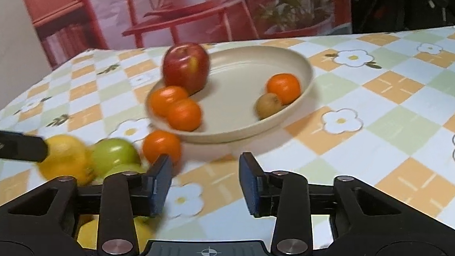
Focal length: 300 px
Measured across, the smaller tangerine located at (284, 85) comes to 3.5 cm.
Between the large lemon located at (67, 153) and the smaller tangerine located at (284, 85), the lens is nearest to the large lemon.
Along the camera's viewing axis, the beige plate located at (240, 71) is 39.7 cm out.
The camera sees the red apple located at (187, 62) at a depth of 35.0 cm.
